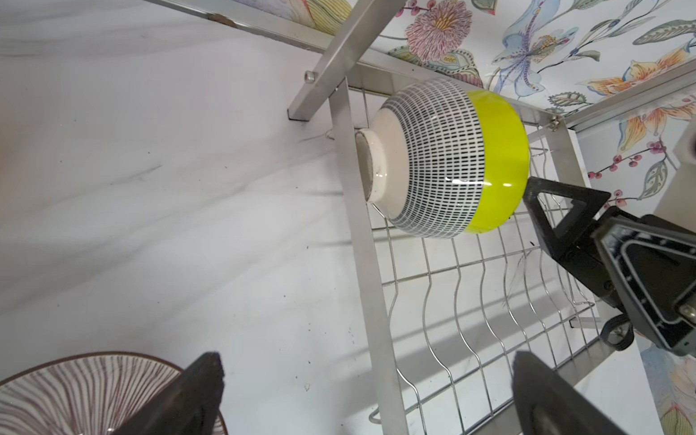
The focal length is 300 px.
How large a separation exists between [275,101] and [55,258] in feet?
0.576

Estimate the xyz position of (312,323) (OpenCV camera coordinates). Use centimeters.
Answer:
(-2.7, 7.6, 24.4)

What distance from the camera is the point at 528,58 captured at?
44.4cm

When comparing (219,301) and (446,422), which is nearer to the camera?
(219,301)

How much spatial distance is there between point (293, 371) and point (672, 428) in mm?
748

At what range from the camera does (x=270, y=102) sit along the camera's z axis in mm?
264

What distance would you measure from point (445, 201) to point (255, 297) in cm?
14.8

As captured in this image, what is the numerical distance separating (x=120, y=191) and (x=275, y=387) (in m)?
0.159

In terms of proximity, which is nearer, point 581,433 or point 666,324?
point 581,433

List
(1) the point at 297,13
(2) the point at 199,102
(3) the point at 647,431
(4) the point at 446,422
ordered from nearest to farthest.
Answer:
(2) the point at 199,102
(4) the point at 446,422
(1) the point at 297,13
(3) the point at 647,431

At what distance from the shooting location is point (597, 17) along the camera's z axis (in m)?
0.374

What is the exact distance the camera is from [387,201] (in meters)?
0.202

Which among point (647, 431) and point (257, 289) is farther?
point (647, 431)

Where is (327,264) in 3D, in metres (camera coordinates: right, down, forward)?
(-0.016, 0.036, 0.260)

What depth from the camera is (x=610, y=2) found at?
352mm

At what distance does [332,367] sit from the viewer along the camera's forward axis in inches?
9.63

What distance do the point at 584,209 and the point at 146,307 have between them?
32.8 cm

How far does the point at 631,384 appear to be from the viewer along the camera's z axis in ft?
1.565

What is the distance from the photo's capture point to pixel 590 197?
23.6 centimetres

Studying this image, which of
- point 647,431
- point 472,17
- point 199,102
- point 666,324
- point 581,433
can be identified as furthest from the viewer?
point 647,431

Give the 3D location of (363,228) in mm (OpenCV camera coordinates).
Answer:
(11, 7, 210)

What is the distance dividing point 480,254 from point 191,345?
0.977 feet

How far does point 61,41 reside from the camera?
20.1 cm
